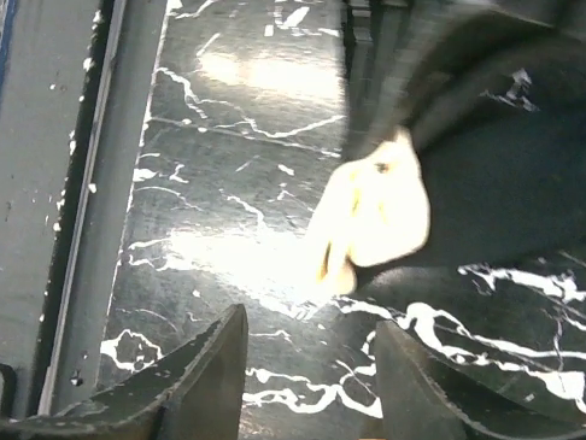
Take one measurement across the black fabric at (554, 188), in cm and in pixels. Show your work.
Actual size ≈ 6.6 cm
Edge pixels: (539, 111), (565, 244)
Size in pixels = sqrt((565 - 539)^2 + (244 - 111)^2) = 136 px
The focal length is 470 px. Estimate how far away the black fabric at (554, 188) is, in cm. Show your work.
Distance from the camera = focal length * actual size / size in pixels = 470 * 6.6 / 136 = 22.8 cm
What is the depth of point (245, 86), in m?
0.26
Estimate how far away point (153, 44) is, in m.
0.27
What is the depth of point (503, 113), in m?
0.23
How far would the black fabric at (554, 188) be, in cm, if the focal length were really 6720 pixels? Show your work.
Distance from the camera = focal length * actual size / size in pixels = 6720 * 6.6 / 136 = 326.1 cm
